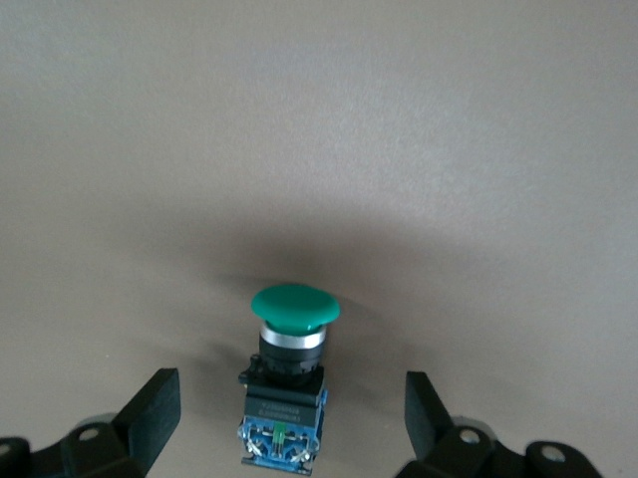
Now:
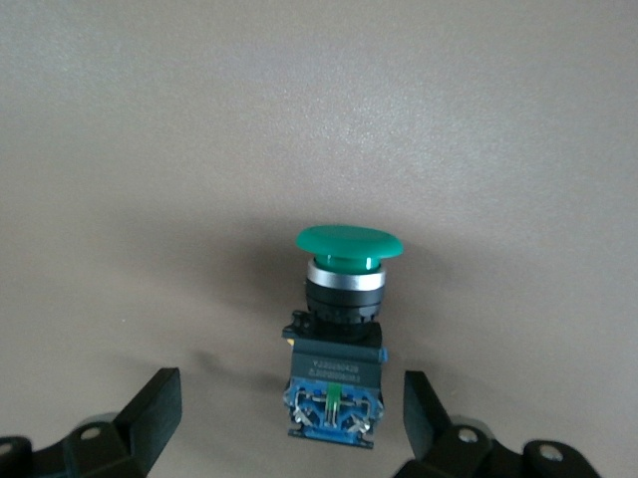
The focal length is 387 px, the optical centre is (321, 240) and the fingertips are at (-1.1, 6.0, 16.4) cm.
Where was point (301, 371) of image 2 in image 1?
[252, 411]
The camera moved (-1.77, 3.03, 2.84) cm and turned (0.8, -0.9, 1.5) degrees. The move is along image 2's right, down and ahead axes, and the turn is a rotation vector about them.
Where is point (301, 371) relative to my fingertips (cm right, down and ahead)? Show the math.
Same point in image 1: (252, 411)
Lens distortion: small
Corrected for the turn = (252, 411) rotated by (-0.8, 0.9, -1.5) degrees = (262, 419)
Parallax in y = 419 - 371 = 48 px
Pixels from centre = 419 - 240 = 179 px
Depth = (focal length · move down - pixels from centre · move ahead) / parallax = (387 · 3.03 - 179 · 2.84) / 48 = (1172.61 - 508.36) / 48 = 664.25 / 48 = 13.8 cm
Right of the camera = (x - centre x) · depth / focal length = (301 - 321) · 13.8 / 387 = -0.7 cm
Down from the camera = (y - centre y) · depth / focal length = (371 - 240) · 13.8 / 387 = 4.7 cm
Offset = (right, down, depth) - fingertips = (-0.7, 4.7, 13.8) - (-1.1, 6.0, 16.4) = (0.4, -1.3, -2.6) cm
Is that point where the fingertips would close? maybe
